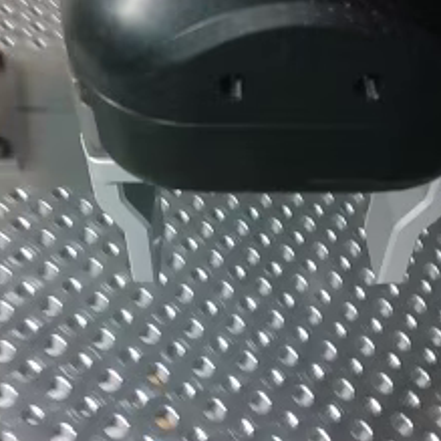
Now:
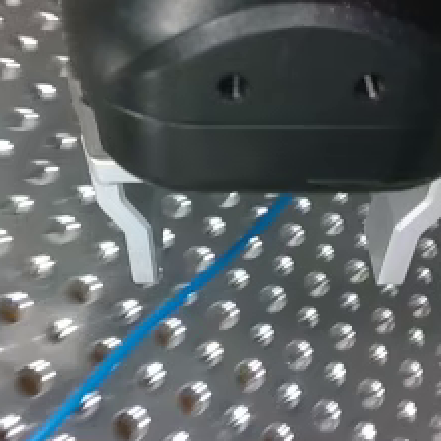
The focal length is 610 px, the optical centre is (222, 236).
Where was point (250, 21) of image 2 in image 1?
moved
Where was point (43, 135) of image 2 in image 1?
[400, 397]
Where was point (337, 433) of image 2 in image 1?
out of view
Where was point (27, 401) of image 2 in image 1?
out of view
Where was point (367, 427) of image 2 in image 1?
out of view
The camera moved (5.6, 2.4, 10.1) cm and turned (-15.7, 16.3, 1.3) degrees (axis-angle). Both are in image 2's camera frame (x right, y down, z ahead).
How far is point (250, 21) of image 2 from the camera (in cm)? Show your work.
Same point in image 1: it moved, so can't triangulate
Depth ≈ 7.0 cm
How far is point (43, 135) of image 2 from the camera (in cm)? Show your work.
Same point in image 1: (400, 397)
Lens distortion: small
Without the rotation = (400, 397) rotated by (15.7, -16.3, -1.3) degrees = (219, 220)
Disparity in x = 219 − 43 = 176 px
Pixels from centre = 219 − 222 = -3 px
Depth = (focal length × move right − pixels from centre × move ahead) ÷ disparity = (610 × 5.6 − (-3) × 10.1) ÷ 176 = (3416 − (-30.3)) ÷ 176 = 3446.3 ÷ 176 = 19.6 cm
